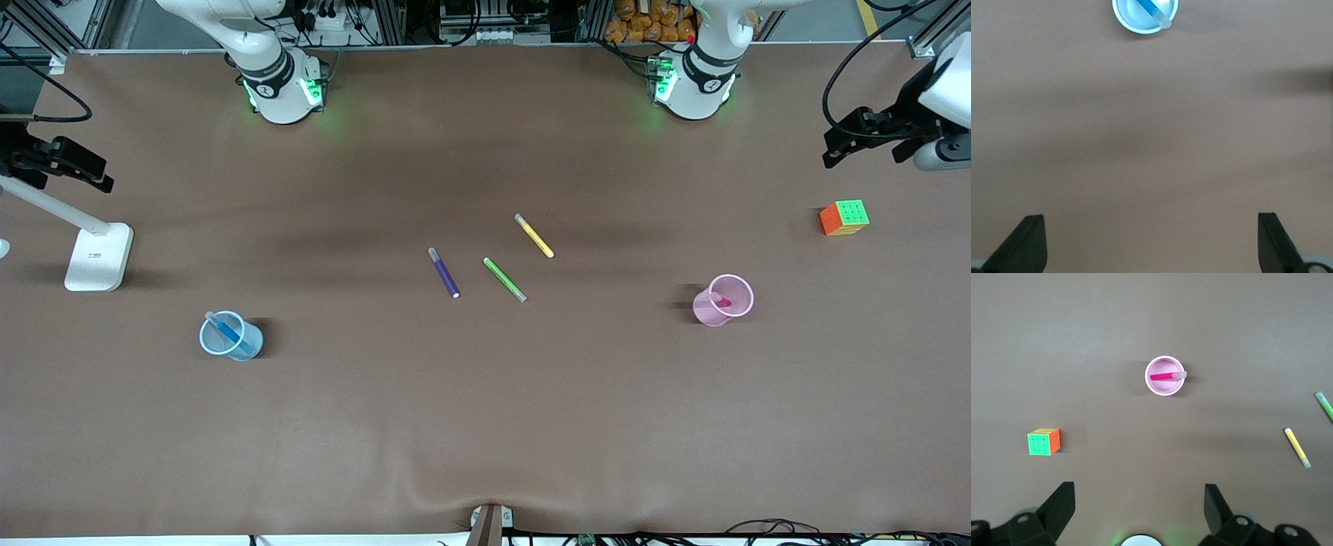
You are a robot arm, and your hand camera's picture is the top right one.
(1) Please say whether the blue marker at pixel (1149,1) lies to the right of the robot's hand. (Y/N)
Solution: N
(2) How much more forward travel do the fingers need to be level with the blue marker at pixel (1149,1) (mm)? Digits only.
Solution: 378
